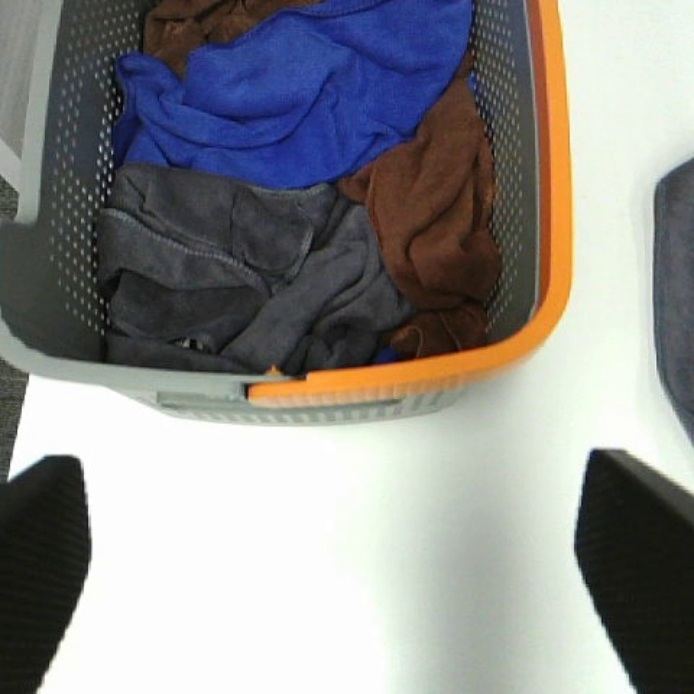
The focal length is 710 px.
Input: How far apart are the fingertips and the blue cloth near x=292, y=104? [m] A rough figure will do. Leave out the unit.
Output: 0.41
